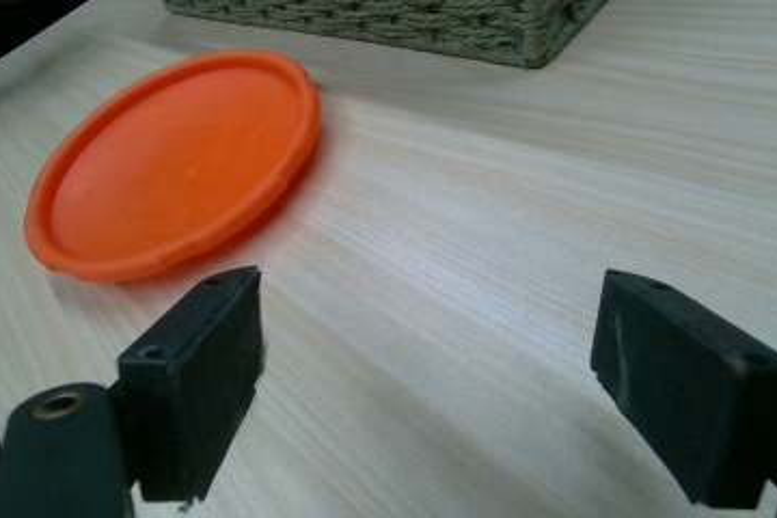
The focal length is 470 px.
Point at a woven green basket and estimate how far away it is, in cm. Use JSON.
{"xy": [514, 33], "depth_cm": 19.5}
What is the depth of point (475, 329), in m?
0.138
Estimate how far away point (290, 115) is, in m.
0.227
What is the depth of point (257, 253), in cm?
19.0
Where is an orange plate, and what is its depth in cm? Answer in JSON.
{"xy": [182, 156], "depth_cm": 24.3}
